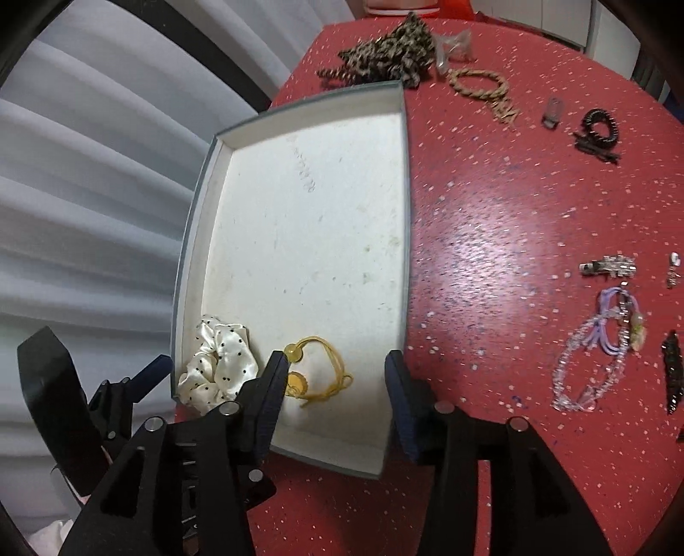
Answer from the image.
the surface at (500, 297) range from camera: 14.8 cm.
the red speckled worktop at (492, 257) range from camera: 15.3 cm.
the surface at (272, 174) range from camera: 22.9 cm.
